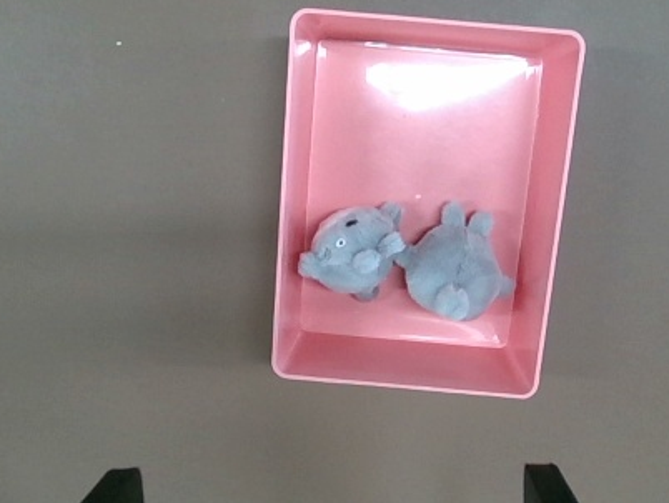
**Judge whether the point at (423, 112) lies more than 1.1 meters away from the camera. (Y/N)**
N

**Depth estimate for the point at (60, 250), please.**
0.693 meters

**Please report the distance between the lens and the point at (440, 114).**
0.624 meters

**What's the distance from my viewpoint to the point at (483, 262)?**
0.608 meters

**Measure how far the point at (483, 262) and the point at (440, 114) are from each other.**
0.151 meters

